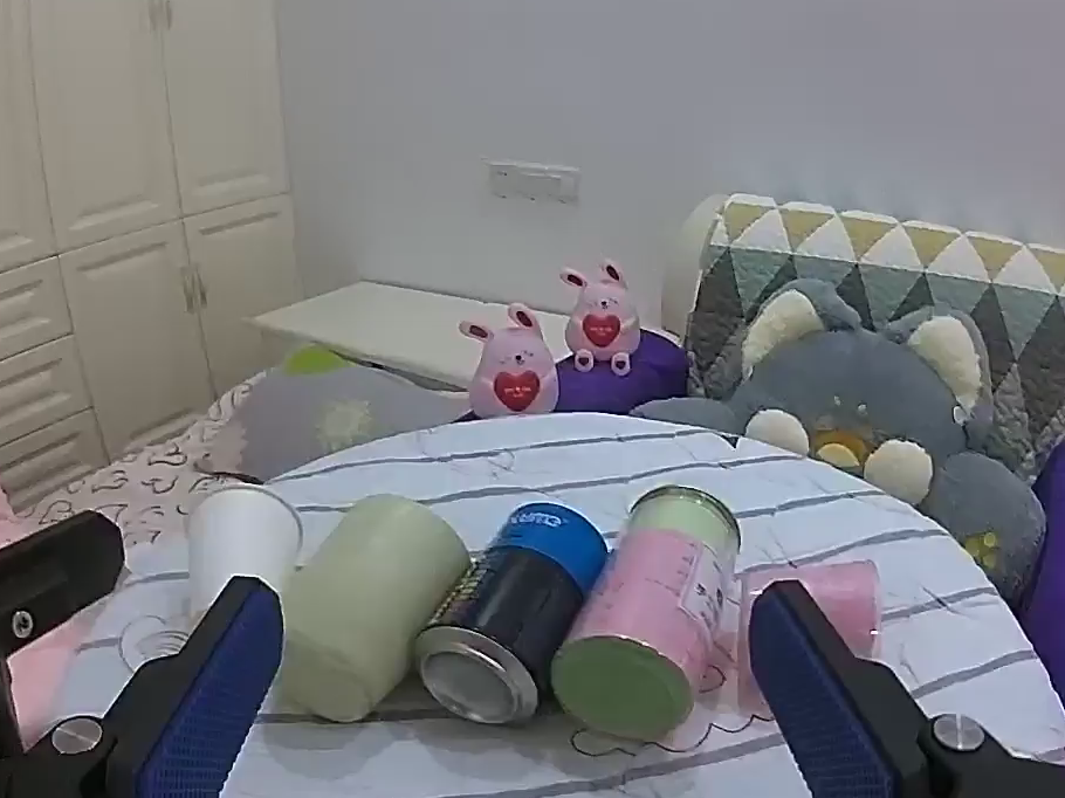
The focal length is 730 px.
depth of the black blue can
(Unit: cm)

30.3

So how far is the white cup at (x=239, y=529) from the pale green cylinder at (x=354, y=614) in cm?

10.0

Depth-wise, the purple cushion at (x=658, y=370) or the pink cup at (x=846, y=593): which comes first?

pink cup

